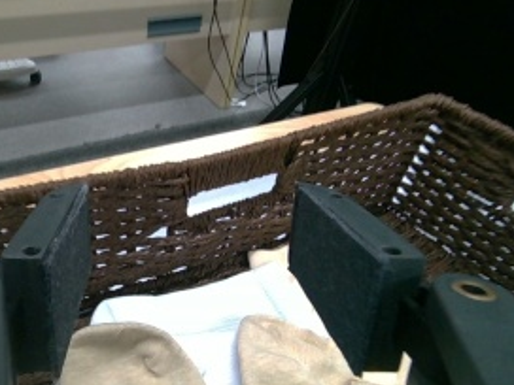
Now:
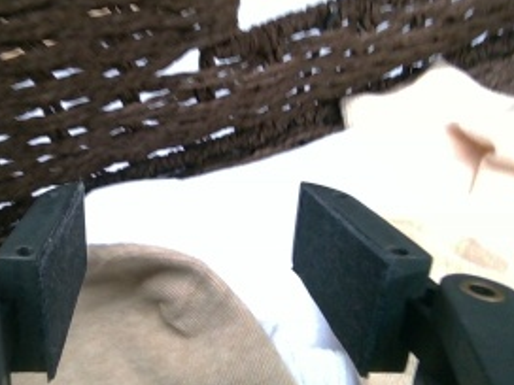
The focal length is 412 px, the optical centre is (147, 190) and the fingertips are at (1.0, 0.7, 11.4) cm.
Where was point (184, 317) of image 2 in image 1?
[158, 365]
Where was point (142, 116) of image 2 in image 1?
[136, 258]
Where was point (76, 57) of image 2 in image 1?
[108, 229]
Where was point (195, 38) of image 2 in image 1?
[165, 221]
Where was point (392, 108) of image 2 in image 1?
[278, 257]
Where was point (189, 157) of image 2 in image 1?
[159, 283]
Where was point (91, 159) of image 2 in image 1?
[104, 281]
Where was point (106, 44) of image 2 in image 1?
[123, 223]
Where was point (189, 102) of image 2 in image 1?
[161, 252]
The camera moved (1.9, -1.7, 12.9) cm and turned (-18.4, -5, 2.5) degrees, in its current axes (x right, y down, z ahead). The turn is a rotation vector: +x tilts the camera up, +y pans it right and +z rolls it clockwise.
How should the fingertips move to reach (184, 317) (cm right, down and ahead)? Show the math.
In image 1: (158, 365)
Lens distortion: small
Without the rotation = (158, 365) rotated by (18.4, 5, -2.5) degrees = (197, 222)
Parallax in y = 222 - 317 = -95 px
Pixels from centre = 222 - 190 = 32 px
Depth = (focal length · move down - pixels from centre · move ahead) / parallax = (412 · (-1.7) - 32 · 12.9) / (-95) = (-700.4 - 412.8) / (-95) = -1113.2 / (-95) = 11.7 cm
Right of the camera = (x - centre x) · depth / focal length = (184 - 147) · 11.7 / 412 = 1.1 cm
Down from the camera = (y - centre y) · depth / focal length = (317 - 190) · 11.7 / 412 = 3.6 cm
From the fingertips = (right, down, depth) - fingertips = (1.1, 3.6, 11.7) - (1.0, 0.7, 11.4) = (0.1, 2.9, 0.3) cm
Would closing now pinch that exact spot? no
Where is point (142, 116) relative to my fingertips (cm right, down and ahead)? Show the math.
In image 1: (136, 258)
Lens distortion: small
Without the rotation = (136, 258) rotated by (18.4, 5, -2.5) degrees = (172, 124)
Parallax in x = 172 - 142 = 30 px
Pixels from centre = 172 - 147 = 25 px
Depth = (focal length · move right - pixels from centre · move ahead) / parallax = (412 · 1.9 - 25 · 12.9) / 30 = (782.8 - 322.5) / 30 = 460.3 / 30 = 15.3 cm
Right of the camera = (x - centre x) · depth / focal length = (142 - 147) · 15.3 / 412 = -0.2 cm
Down from the camera = (y - centre y) · depth / focal length = (116 - 190) · 15.3 / 412 = -2.7 cm
From the fingertips = (right, down, depth) - fingertips = (-0.2, -2.7, 15.3) - (1.0, 0.7, 11.4) = (-1.2, -3.4, 3.9) cm
Would closing now pinch that exact spot? no
